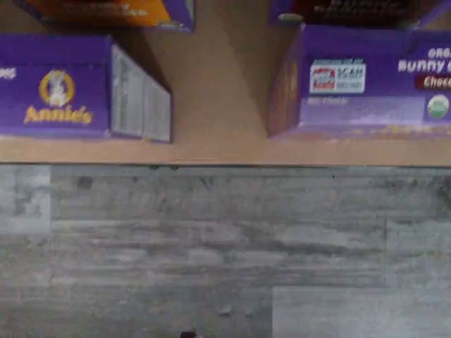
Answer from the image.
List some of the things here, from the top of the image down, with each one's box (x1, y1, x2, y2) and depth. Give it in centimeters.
1. purple snack box: [268, 25, 451, 137]; 19.8 cm
2. purple snack box: [0, 35, 171, 142]; 20.2 cm

